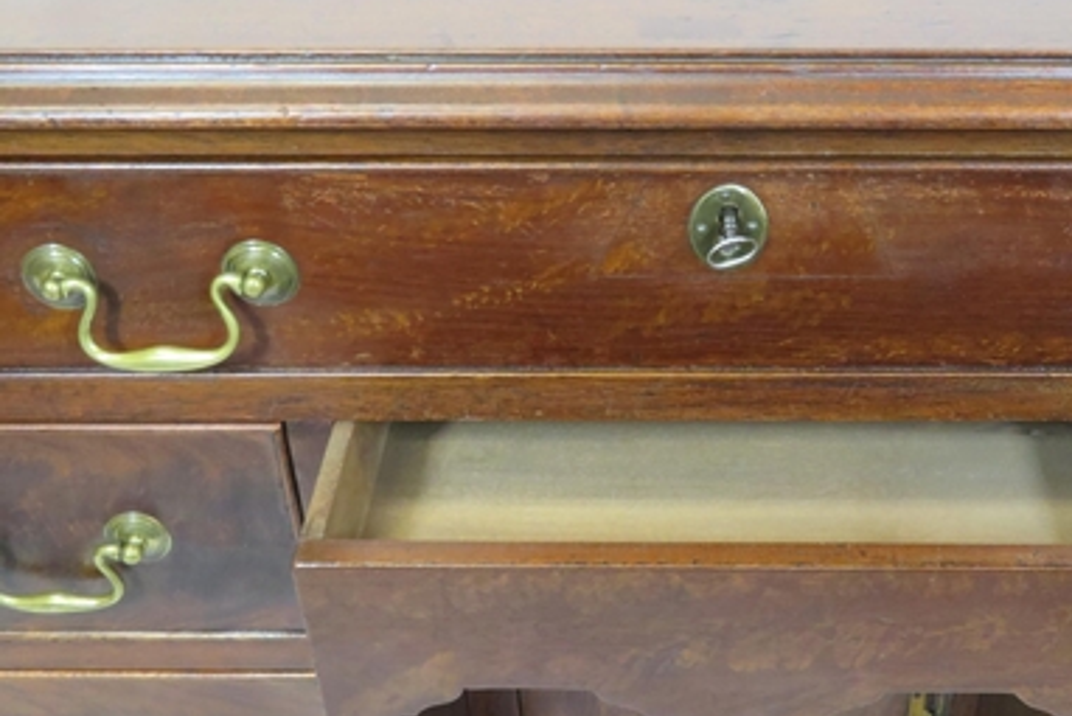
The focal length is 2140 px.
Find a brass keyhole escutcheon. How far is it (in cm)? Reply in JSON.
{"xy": [728, 228], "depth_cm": 85.7}
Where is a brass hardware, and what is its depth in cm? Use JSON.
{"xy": [231, 279], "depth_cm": 87.1}
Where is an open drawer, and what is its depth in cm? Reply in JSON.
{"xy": [736, 574], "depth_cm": 85.7}
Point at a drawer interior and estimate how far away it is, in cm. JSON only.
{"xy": [736, 481], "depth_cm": 97.7}
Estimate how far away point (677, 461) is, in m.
0.99
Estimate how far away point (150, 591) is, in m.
0.98
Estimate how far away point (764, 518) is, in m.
0.96
